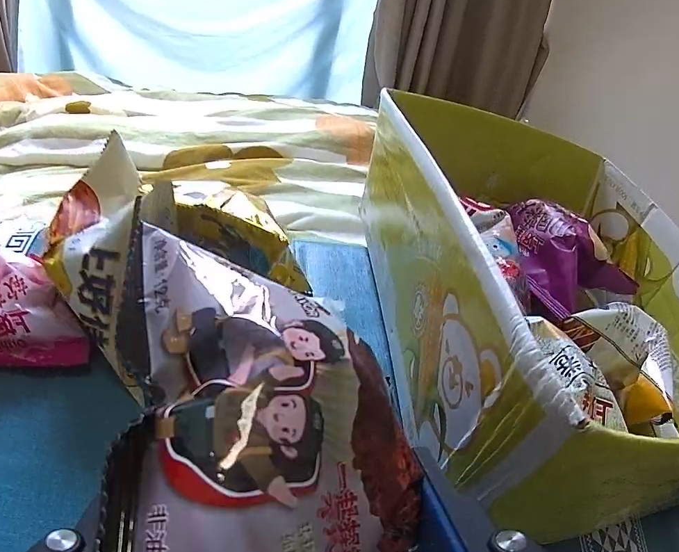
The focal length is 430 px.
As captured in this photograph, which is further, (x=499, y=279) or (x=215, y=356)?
(x=499, y=279)

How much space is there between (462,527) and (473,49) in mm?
1504

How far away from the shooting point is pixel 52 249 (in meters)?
0.18

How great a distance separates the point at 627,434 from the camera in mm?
99

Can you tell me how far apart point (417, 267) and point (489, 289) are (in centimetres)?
7.9

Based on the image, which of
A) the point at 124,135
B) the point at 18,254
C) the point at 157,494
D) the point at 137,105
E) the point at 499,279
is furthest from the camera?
the point at 137,105

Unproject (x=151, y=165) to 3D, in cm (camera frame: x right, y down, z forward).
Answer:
(-35.5, -22.6, 75.6)

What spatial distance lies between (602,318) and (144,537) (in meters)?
0.26

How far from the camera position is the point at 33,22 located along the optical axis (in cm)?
100.2

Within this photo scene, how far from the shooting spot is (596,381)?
0.584 ft

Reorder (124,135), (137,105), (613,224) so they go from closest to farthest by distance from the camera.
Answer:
(613,224) → (124,135) → (137,105)

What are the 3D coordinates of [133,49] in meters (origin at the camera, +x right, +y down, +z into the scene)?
(-0.654, -0.804, 1.183)

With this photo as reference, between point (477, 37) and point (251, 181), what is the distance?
3.372 feet

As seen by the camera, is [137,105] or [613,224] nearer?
[613,224]

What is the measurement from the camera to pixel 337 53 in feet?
4.43

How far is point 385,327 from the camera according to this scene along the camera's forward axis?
0.915ft

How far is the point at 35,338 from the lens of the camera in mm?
198

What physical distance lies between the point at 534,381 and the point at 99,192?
0.23 meters

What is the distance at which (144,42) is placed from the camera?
1181mm

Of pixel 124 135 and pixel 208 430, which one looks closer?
pixel 208 430

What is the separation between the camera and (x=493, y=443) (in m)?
0.13

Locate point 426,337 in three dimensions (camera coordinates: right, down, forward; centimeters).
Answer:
(4.2, 2.8, 20.0)

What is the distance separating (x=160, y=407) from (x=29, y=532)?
15.3 cm
